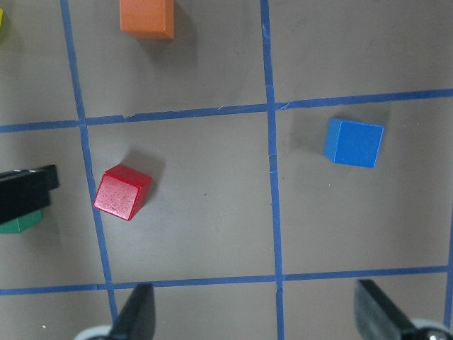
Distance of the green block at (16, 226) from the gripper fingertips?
375 millimeters
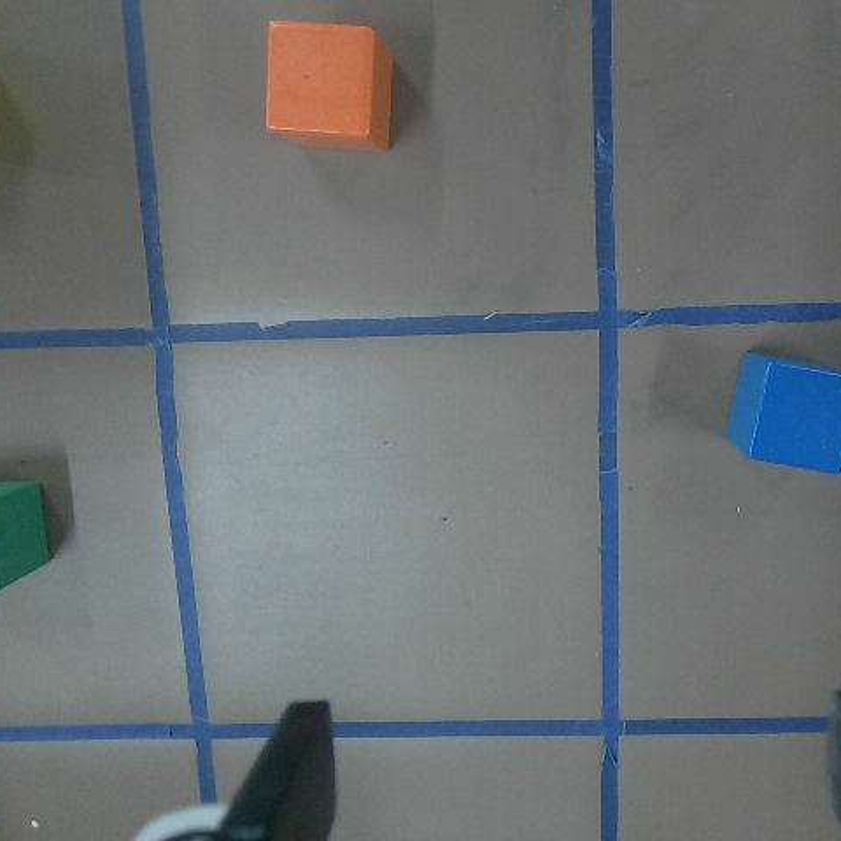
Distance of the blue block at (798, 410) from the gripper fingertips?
272 millimeters
